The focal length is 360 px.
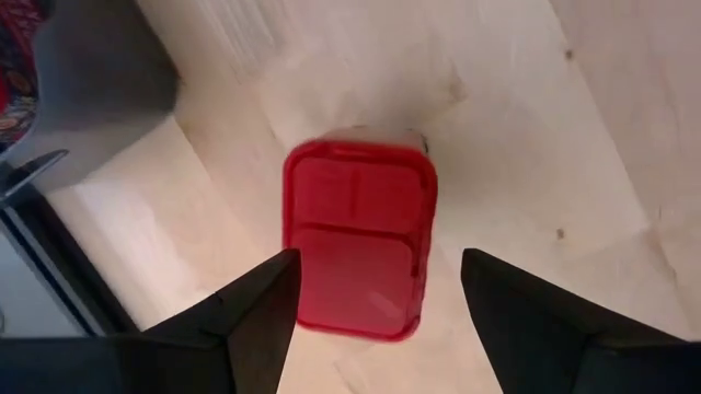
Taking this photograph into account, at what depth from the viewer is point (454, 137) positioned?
6.86 inches

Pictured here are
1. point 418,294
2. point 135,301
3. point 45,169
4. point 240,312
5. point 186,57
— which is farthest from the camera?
point 135,301

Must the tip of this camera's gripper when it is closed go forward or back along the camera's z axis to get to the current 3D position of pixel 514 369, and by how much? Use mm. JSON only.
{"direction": "back", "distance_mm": 32}

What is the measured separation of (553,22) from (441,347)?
17.5cm

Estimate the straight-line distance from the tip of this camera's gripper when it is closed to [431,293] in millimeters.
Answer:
100

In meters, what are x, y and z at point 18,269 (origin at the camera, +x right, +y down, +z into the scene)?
(-0.209, 0.043, 0.219)

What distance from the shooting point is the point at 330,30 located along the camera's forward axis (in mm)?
172

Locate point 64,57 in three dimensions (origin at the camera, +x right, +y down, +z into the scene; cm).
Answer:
(-10.5, -5.2, 12.8)

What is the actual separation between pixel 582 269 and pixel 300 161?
0.520ft

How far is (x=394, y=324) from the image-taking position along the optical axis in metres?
0.11

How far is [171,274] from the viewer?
8.89 inches

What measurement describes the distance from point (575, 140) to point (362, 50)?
0.360ft

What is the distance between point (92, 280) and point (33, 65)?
6.36 inches

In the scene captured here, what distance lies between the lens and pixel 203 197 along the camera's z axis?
0.21m

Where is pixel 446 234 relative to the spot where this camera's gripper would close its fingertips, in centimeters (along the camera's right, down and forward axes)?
(3.9, -0.1, 7.8)

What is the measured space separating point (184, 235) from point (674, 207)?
0.26 m

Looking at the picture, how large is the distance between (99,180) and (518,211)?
24.4cm

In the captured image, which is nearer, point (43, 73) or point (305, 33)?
point (43, 73)

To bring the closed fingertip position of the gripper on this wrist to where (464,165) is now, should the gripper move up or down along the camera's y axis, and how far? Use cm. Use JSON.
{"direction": "up", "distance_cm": 3.6}

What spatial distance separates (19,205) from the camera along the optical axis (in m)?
0.21

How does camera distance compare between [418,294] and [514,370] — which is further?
[418,294]

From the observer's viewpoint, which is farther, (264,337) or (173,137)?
(173,137)

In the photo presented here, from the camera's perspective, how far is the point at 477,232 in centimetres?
18.4

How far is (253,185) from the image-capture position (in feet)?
0.66

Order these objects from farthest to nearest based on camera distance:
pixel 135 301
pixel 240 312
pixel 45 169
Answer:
pixel 135 301 > pixel 45 169 > pixel 240 312

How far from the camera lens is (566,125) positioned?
0.16m

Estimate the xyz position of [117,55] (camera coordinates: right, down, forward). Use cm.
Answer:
(-10.4, -6.4, 15.5)
